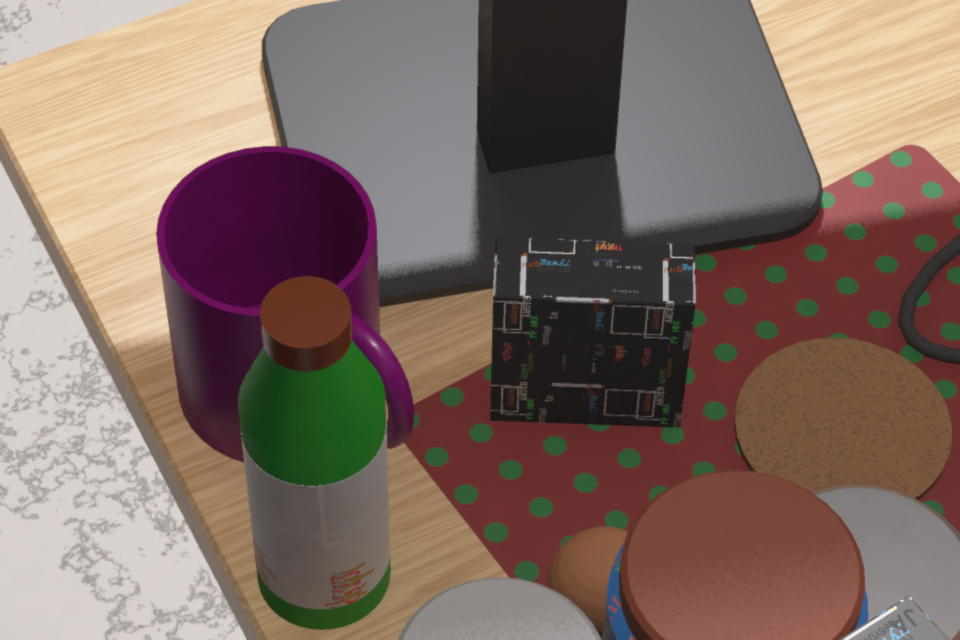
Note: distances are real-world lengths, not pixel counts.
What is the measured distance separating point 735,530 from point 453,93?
0.347 m

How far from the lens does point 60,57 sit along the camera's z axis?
44.66 inches

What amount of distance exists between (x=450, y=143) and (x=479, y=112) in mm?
21

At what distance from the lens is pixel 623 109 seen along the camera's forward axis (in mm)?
1105

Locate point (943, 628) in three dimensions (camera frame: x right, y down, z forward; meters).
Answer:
(0.167, 0.111, 0.920)

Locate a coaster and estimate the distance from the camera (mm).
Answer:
(843, 418), 1014 mm

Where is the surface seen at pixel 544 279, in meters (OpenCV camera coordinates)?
(0.024, -0.015, 0.957)

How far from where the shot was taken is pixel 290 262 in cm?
102.6

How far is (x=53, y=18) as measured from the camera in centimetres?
203.3

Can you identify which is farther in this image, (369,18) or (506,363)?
(369,18)

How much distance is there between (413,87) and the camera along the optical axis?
1112 millimetres

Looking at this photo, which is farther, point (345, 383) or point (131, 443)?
point (131, 443)

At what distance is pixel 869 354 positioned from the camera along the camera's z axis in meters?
1.033

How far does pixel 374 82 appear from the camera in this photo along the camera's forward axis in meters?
1.113

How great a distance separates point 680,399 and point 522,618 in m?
0.215

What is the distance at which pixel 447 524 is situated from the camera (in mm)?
987

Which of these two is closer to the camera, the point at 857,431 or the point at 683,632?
the point at 683,632

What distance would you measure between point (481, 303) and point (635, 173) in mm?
91

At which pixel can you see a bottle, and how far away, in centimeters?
[316, 460], 86.9 centimeters
